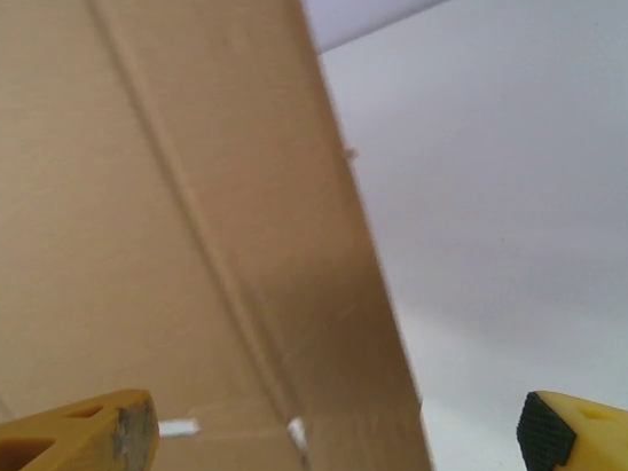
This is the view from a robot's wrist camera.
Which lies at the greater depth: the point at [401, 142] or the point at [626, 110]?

the point at [401, 142]

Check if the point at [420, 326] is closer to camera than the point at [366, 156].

yes

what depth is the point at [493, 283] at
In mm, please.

310 mm

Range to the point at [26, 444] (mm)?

74 mm

